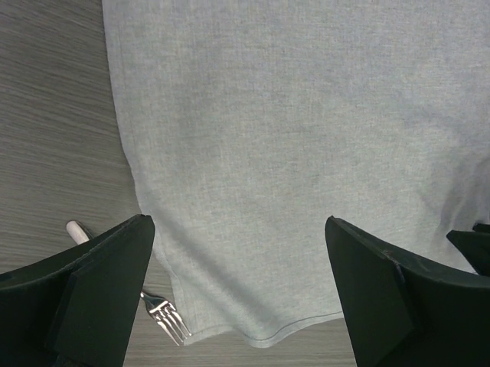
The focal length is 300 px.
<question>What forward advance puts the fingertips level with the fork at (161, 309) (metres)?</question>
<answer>0.019</answer>
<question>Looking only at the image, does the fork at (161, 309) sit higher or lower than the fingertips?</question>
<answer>lower</answer>
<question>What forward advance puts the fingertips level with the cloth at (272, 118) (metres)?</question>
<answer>0.168</answer>
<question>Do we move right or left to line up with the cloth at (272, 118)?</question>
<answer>right</answer>
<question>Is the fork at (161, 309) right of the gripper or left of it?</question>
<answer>left</answer>
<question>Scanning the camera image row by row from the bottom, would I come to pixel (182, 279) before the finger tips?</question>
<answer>yes</answer>
